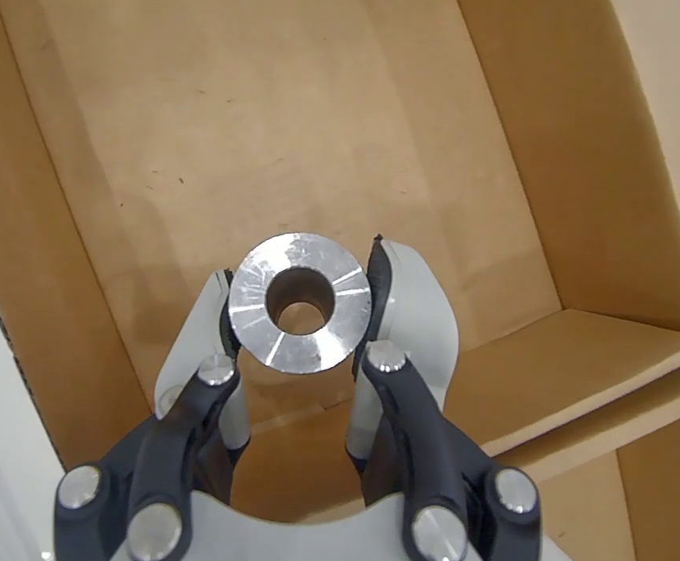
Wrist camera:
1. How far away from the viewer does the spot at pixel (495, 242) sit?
18.3 centimetres
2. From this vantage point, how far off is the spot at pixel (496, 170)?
18.1 centimetres
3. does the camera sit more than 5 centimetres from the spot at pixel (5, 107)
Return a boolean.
true
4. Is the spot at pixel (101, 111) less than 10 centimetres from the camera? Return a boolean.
false
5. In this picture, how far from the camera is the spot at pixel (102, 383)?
13.5 centimetres
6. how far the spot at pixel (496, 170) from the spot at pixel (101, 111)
18.1 centimetres
